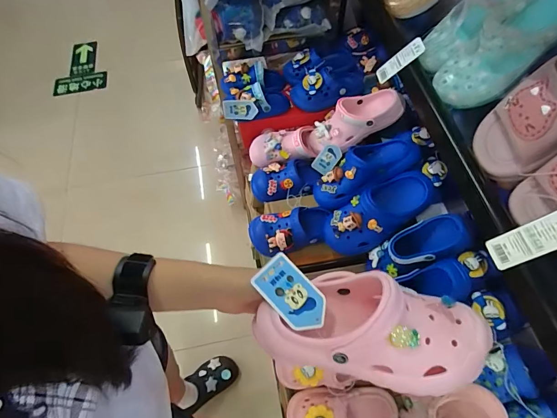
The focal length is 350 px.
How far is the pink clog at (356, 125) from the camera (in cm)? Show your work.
Opposite edges: (308, 145), (399, 93)
True size: about 23.6 cm
Apparent size = sqrt((399 - 308)^2 + (145 - 93)^2) = 105 px
Depth = focal length * true size / apparent size = 350 * 23.6 / 105 = 78.7 cm
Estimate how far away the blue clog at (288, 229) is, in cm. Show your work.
Opposite edges: (248, 232), (329, 216)
True size: about 17.4 cm
Apparent size = sqrt((329 - 248)^2 + (232 - 216)^2) = 83 px
Depth = focal length * true size / apparent size = 350 * 17.4 / 83 = 73.4 cm
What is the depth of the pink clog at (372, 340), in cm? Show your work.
Opposite edges: (252, 326), (492, 337)
True size: about 23.5 cm
Apparent size = sqrt((492 - 252)^2 + (337 - 326)^2) = 240 px
Depth = focal length * true size / apparent size = 350 * 23.5 / 240 = 34.3 cm
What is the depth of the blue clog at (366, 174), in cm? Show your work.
Opposite edges: (312, 189), (417, 134)
True size: about 24.9 cm
Apparent size = sqrt((417 - 312)^2 + (189 - 134)^2) = 119 px
Depth = focal length * true size / apparent size = 350 * 24.9 / 119 = 73.2 cm
